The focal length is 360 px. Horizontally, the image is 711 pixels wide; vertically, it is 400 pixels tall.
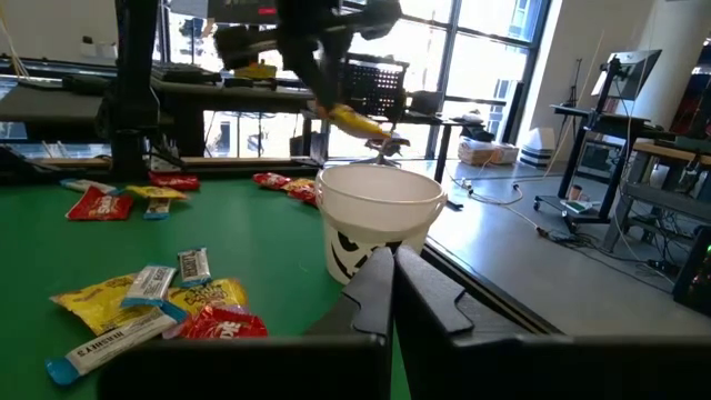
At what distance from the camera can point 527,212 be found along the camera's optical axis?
3.313 m

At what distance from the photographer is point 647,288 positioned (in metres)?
2.241

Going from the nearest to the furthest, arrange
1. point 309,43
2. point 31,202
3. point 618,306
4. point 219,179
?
point 309,43 → point 31,202 → point 219,179 → point 618,306

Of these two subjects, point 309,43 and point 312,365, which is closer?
point 312,365

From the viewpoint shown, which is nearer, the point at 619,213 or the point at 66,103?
the point at 66,103

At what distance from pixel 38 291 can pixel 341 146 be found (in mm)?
3257

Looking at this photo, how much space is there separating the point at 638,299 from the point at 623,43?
4.126 meters

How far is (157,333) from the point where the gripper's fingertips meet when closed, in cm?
28.0

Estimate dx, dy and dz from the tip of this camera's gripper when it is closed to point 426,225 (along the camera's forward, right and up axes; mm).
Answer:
(279, 56, -6)

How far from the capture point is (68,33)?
261.7cm

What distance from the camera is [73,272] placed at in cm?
37.8

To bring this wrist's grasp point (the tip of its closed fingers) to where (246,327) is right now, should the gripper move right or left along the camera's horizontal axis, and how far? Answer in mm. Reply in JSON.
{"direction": "left", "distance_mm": 115}

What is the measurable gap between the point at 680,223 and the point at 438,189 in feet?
10.472

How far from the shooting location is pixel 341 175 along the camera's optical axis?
1.485ft

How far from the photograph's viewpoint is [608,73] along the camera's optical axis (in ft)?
9.202

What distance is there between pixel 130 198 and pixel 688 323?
2.597 metres

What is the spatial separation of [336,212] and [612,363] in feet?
1.139

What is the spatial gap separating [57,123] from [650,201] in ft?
10.285

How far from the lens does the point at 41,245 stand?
1.381 feet

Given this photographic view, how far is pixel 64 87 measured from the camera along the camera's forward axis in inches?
42.61

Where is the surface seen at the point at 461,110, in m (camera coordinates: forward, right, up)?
(4.656, 1.262, 1.180)

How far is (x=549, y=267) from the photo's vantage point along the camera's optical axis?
2372 mm

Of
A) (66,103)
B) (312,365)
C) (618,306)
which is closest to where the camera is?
(312,365)

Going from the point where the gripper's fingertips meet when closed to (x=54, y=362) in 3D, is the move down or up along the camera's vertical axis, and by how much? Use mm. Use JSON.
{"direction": "down", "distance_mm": 100}

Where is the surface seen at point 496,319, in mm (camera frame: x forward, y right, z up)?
(64, 24, -21)

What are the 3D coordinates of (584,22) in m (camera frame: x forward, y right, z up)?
(4.588, 2.832, 2.298)

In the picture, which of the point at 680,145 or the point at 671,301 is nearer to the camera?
the point at 671,301
